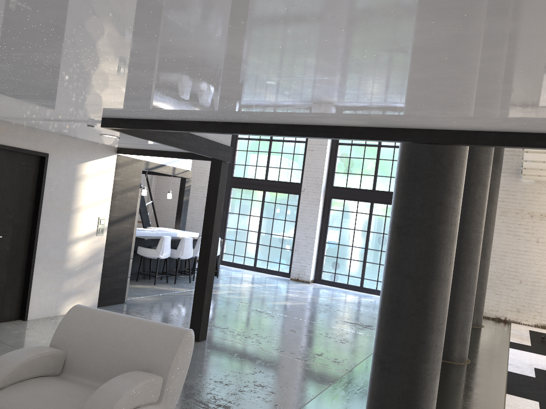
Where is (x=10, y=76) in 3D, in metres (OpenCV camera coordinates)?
(-1.61, -0.78, 2.97)

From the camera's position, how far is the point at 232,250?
1357cm

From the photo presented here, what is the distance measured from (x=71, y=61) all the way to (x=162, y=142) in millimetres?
2396

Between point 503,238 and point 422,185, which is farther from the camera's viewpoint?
point 503,238

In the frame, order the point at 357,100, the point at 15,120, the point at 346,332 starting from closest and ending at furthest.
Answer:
the point at 357,100, the point at 15,120, the point at 346,332

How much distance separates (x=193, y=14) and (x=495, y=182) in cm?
875

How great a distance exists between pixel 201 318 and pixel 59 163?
2579 mm

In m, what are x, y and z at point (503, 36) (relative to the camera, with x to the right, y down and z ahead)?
(0.70, -0.51, 1.48)

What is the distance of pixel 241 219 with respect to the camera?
13.5 m

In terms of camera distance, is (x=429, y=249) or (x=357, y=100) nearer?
(x=357, y=100)

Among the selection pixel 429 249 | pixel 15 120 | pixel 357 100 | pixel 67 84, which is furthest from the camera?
pixel 15 120

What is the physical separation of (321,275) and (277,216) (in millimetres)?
1996

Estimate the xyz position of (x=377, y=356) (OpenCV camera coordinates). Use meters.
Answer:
(0.82, 1.19, 3.78)

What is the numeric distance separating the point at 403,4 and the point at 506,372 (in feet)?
20.1

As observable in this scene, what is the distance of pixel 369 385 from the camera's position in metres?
3.87

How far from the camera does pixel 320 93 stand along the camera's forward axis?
7.95ft

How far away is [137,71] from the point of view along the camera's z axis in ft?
8.04

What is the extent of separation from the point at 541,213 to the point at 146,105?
9.23 metres

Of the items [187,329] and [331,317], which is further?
[331,317]

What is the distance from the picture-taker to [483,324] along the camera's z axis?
9.49 metres

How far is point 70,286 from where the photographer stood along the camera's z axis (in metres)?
6.30

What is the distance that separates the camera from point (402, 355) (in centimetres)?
362

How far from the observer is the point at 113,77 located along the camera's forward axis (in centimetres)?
264
